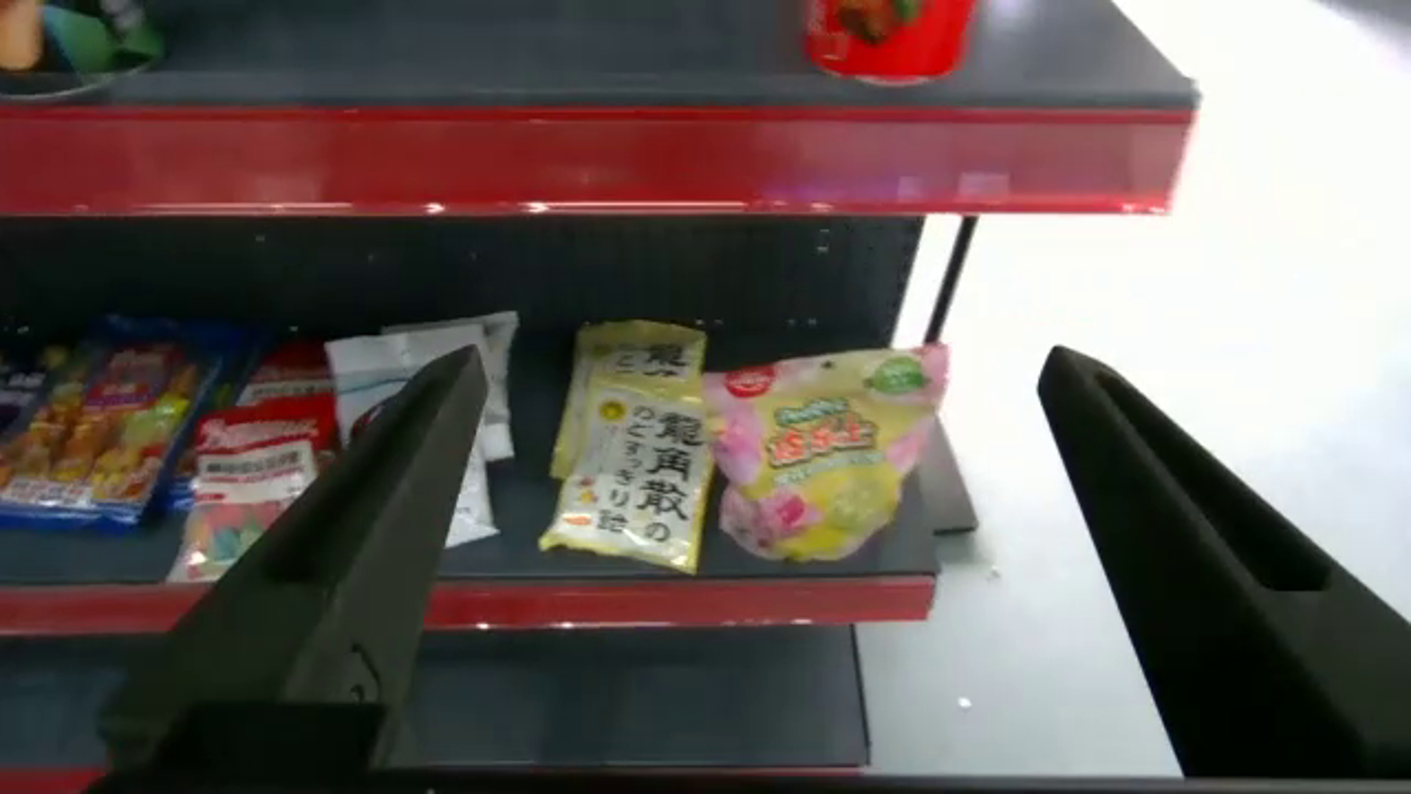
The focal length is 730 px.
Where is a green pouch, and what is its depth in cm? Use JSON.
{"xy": [827, 453], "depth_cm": 54.4}
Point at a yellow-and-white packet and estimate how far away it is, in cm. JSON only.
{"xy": [640, 442], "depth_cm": 66.6}
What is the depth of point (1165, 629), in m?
0.09
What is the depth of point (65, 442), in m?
0.65
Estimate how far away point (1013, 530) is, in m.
1.22
